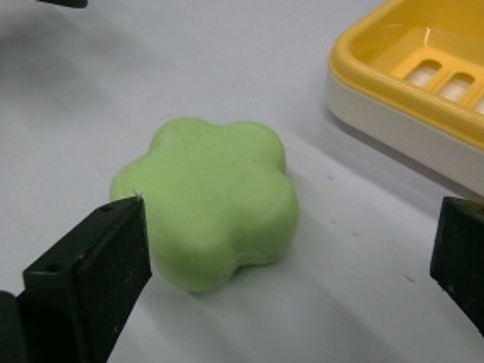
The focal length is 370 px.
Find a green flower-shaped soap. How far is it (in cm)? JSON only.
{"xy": [207, 178], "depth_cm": 11.8}
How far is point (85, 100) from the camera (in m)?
0.200
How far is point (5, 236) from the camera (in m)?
0.152
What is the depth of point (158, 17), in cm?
24.6
